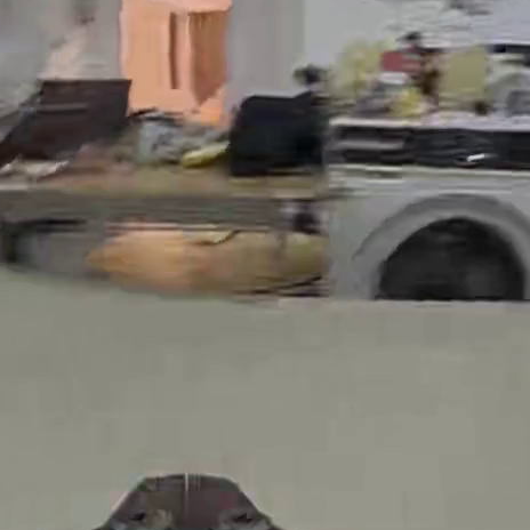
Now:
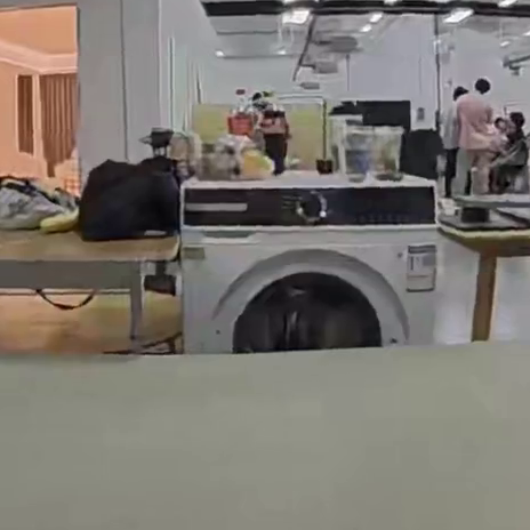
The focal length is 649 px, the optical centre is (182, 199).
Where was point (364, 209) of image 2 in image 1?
[518, 154]
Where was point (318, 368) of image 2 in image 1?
[454, 322]
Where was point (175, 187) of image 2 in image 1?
[323, 124]
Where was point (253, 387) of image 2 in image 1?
[387, 339]
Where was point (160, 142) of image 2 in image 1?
[310, 78]
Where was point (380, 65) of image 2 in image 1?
out of view
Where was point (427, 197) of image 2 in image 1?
out of view
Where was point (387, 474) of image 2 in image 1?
[527, 444]
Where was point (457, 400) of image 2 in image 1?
out of view
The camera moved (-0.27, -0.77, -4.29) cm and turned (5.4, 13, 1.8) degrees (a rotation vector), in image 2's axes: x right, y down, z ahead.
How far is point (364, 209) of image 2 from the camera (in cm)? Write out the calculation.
Same point in image 1: (518, 154)
Lens distortion: too large to triangulate
Depth ≈ 142.7 cm
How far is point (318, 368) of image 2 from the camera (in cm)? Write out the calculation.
Same point in image 1: (454, 322)
Lens distortion: too large to triangulate
Depth ≈ 107.1 cm
